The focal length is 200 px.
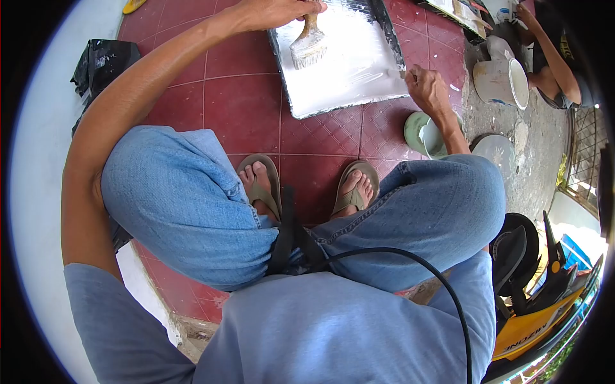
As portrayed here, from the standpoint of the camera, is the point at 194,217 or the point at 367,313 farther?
the point at 367,313

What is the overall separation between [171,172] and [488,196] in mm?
265

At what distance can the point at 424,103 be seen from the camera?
0.273 metres

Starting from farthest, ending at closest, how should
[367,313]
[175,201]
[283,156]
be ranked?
[283,156] → [367,313] → [175,201]

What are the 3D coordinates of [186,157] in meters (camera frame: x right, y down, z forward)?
(-0.121, -0.034, 0.158)

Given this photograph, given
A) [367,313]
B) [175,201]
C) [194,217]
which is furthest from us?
[367,313]

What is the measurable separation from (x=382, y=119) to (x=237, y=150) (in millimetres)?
373

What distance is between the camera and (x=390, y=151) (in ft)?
1.616

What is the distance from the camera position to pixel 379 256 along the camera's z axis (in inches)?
8.39

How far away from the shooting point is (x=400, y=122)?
0.461 metres

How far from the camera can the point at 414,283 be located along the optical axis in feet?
0.671

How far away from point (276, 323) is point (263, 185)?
34.4cm

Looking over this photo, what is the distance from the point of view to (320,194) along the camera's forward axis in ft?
1.712

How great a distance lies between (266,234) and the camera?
0.825ft

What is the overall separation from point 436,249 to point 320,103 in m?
0.347

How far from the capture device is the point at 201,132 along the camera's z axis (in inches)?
8.86

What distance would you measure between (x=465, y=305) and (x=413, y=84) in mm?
350

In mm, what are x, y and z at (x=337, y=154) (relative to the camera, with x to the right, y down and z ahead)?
(61, -96, 489)

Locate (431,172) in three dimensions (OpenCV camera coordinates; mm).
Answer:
(117, -21, 169)

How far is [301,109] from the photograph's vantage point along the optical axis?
0.375m

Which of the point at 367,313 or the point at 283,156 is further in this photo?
the point at 283,156

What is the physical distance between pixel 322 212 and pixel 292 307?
371mm
